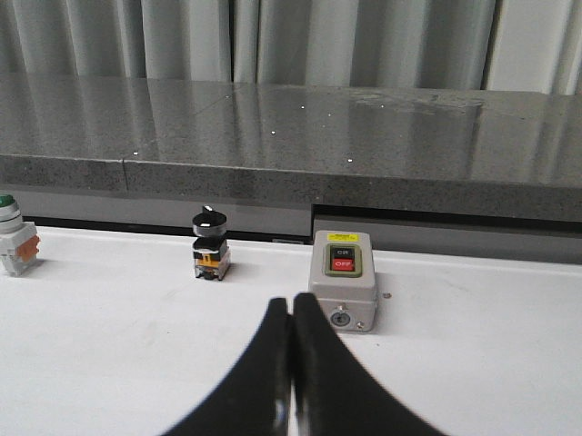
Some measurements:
Checking: how far is the point at <373, 48> from my camera right now?
108.5cm
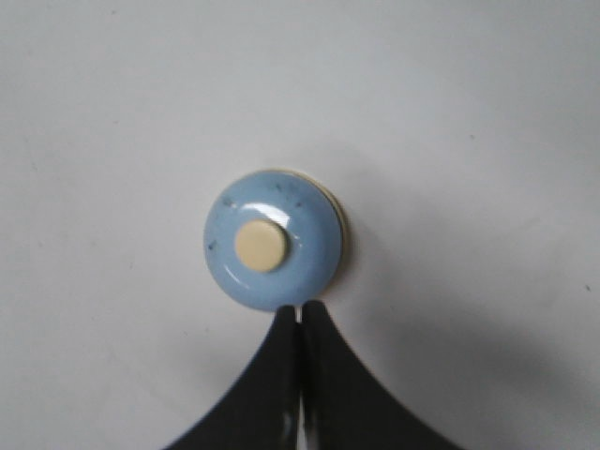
Checking: how far is the point at <441, 288> from my camera right now?
21.1cm
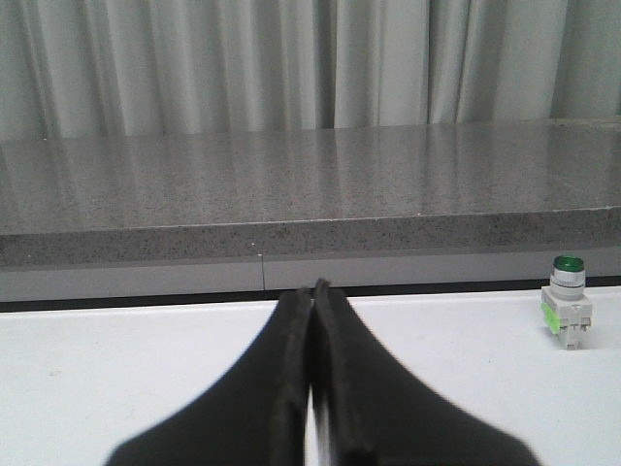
Checking: how far is the point at <350, 25> from my camera right now?
104.1cm
